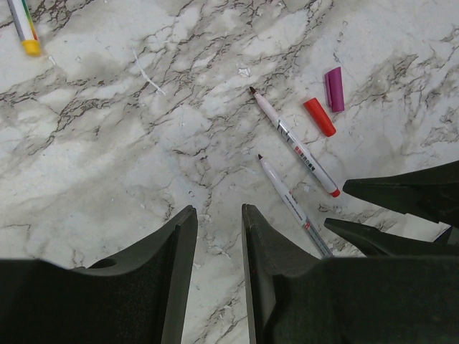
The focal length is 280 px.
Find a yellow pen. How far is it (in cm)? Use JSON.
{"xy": [24, 23], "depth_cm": 18.5}
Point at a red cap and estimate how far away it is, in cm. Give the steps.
Pixel: (313, 105)
Edge pixels: (309, 100), (332, 135)
Span in pixels = sqrt((332 - 309)**2 + (135 - 100)**2) = 42 px
Physical span ~ 4.0 cm
Distance = focal length * physical span / span in pixels = 280 * 4.0 / 42 = 26.7 cm
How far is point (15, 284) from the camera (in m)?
0.033
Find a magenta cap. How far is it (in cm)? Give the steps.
Pixel: (333, 80)
Edge pixels: (332, 69), (336, 112)
Span in pixels = sqrt((336 - 332)**2 + (112 - 69)**2) = 43 px
Physical span ~ 4.0 cm
Distance = focal length * physical span / span in pixels = 280 * 4.0 / 43 = 26.0 cm
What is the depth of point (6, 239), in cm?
19.7
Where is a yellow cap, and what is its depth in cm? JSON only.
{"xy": [31, 46], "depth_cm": 18.7}
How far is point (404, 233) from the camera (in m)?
0.321
